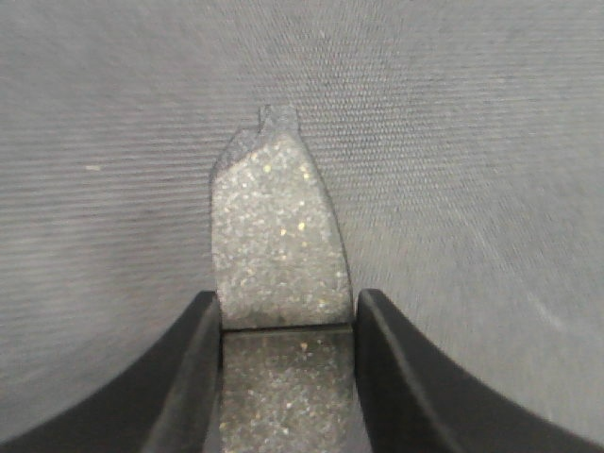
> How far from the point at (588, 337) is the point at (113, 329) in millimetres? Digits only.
183
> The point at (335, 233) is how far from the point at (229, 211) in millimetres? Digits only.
27
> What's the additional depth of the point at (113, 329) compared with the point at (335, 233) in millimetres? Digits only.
40
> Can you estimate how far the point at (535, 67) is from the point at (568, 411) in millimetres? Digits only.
142
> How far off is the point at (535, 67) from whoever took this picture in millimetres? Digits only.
202
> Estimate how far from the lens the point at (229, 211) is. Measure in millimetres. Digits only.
117
